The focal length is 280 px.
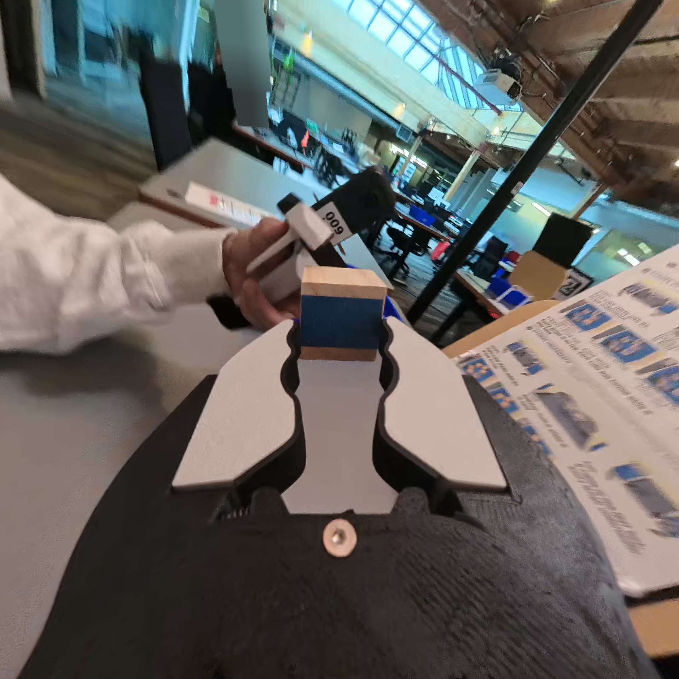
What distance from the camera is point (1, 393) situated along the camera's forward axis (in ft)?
0.867

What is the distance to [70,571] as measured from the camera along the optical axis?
0.049 metres

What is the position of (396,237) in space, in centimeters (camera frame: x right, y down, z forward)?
(77.0, -137.5, 384.0)

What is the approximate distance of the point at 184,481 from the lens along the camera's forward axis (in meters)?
0.062

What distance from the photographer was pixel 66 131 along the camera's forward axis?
2605 millimetres

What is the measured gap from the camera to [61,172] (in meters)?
2.039

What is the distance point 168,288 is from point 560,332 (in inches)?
18.44

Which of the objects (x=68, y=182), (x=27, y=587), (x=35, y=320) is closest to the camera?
(x=27, y=587)

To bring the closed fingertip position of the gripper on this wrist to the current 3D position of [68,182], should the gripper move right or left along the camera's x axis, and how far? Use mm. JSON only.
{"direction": "left", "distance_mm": 1894}

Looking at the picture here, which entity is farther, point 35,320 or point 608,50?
point 608,50

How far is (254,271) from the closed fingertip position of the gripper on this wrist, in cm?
13.6

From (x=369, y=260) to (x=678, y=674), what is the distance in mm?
1095

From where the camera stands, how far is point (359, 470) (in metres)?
0.387

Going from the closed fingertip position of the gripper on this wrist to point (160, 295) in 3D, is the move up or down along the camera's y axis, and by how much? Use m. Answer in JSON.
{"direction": "up", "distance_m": 0.037}

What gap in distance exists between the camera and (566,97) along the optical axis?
0.686 m

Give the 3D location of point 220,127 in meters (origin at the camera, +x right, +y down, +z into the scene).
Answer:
(-1.135, -2.022, 2.717)

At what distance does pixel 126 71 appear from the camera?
4352mm

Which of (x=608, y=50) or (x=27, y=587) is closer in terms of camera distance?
(x=27, y=587)

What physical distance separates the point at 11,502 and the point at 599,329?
1.954 feet

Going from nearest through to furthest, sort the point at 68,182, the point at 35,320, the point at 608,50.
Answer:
the point at 35,320 < the point at 608,50 < the point at 68,182

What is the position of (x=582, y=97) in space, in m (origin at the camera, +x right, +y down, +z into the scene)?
(0.569, -0.567, 0.666)

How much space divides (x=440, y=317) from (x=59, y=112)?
4558 mm

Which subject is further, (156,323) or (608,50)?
(608,50)

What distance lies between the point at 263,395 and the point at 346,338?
0.197 ft

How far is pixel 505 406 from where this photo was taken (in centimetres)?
35.6

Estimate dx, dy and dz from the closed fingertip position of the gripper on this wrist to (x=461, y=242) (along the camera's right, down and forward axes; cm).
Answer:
(37.6, -29.1, 73.3)

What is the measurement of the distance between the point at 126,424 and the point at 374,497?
0.978ft
